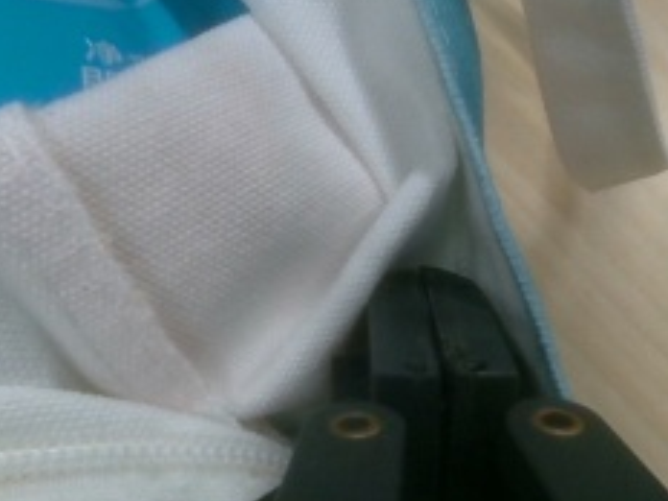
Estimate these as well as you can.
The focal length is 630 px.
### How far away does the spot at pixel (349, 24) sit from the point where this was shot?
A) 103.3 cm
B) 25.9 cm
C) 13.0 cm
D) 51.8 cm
C)

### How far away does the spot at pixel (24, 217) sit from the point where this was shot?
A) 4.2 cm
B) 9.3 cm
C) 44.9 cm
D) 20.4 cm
B)

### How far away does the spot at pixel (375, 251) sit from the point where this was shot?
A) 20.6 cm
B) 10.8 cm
B)

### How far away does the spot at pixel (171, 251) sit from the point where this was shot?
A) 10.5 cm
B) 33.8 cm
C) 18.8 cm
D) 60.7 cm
A)

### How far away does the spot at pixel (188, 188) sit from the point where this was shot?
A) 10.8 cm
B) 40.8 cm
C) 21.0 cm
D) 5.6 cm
A)

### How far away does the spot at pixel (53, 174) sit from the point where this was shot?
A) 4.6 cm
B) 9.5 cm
B)

